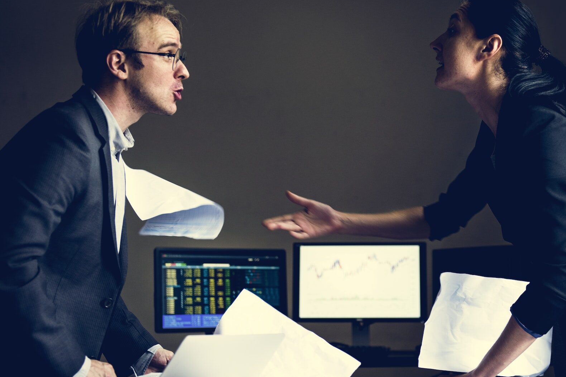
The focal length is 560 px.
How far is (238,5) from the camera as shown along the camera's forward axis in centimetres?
278

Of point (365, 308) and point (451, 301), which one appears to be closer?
point (451, 301)

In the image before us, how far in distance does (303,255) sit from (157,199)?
130 cm

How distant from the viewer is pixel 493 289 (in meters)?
1.12

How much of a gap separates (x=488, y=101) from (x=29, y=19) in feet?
7.63

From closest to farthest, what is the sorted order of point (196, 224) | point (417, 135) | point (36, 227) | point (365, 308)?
point (36, 227), point (196, 224), point (365, 308), point (417, 135)

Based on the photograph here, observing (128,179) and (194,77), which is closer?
(128,179)

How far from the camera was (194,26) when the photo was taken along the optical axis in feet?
9.05

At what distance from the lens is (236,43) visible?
2.78 m

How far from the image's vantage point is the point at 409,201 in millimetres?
2744

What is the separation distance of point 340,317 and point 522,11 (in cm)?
149

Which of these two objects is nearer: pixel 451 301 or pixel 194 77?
pixel 451 301

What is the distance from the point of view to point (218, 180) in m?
2.73

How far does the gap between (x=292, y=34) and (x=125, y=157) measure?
3.32 feet

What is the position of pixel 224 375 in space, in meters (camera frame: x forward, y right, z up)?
(0.85, -0.09, -0.29)

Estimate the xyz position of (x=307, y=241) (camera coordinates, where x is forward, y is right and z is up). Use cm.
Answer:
(264, 12, -25)

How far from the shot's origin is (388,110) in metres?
2.78

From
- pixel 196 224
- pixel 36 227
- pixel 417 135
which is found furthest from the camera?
pixel 417 135

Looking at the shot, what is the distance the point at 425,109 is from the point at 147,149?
4.56 ft

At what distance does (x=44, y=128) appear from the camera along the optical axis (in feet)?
3.62

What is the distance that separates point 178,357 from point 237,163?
2014 millimetres

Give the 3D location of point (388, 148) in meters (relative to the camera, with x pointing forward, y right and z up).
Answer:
(2.77, 0.53, 0.20)

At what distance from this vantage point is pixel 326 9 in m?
2.80
